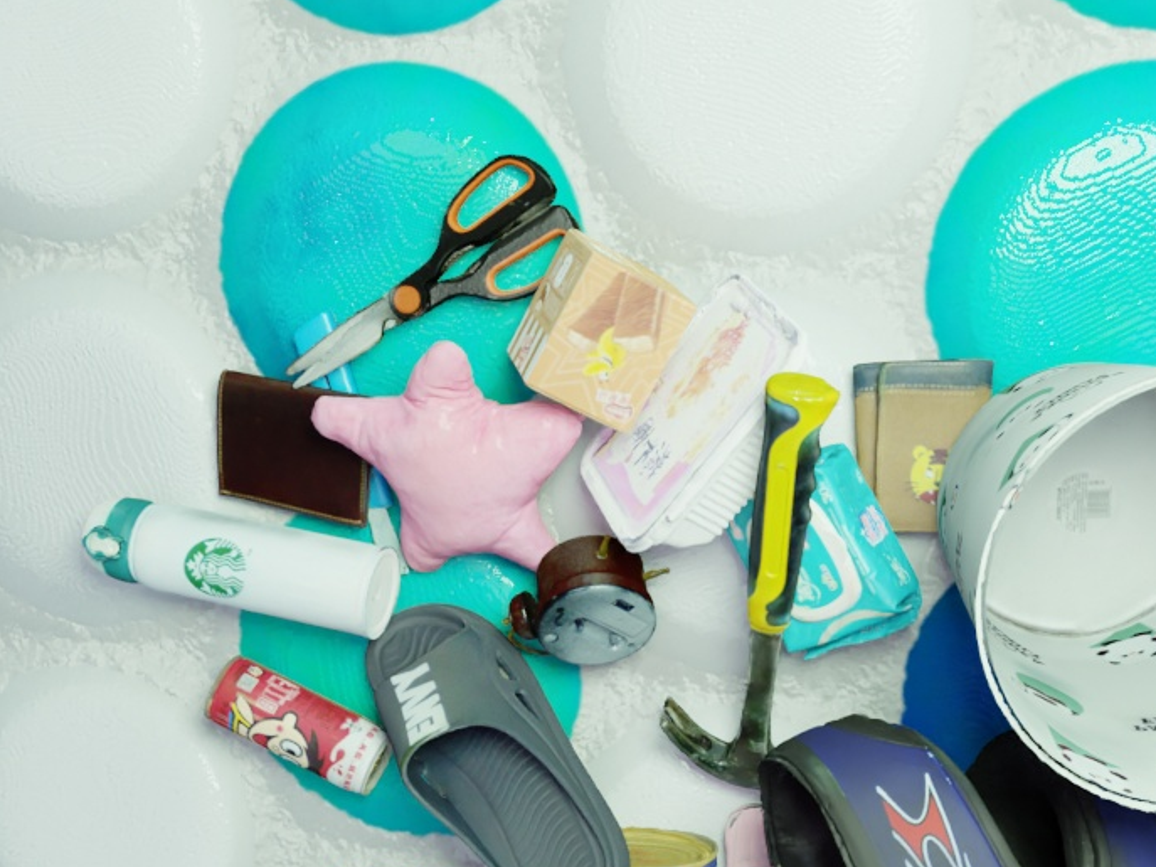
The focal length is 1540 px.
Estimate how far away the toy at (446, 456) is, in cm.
104.6
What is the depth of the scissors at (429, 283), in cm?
105.5
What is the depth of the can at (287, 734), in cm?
113.3
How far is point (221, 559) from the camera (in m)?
1.068
